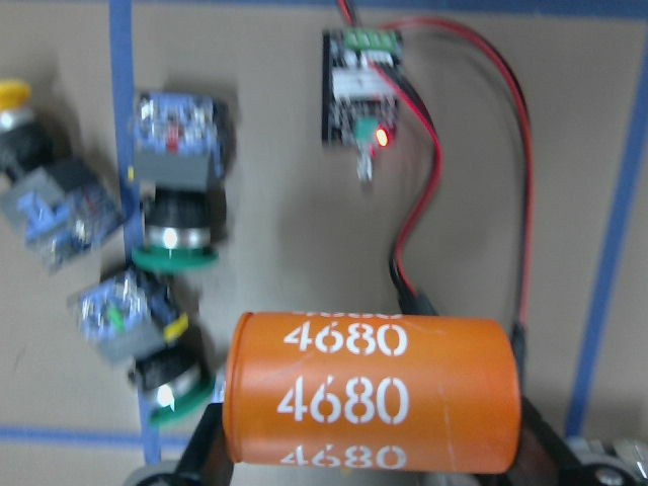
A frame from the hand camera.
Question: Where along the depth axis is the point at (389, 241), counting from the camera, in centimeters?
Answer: 23.5cm

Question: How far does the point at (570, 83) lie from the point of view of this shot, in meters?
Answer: 0.215m

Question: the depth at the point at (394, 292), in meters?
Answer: 0.242m

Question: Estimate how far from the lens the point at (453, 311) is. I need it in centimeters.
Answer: 24.4cm

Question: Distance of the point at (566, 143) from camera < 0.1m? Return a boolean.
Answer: false

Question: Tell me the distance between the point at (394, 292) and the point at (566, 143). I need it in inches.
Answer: 4.3in

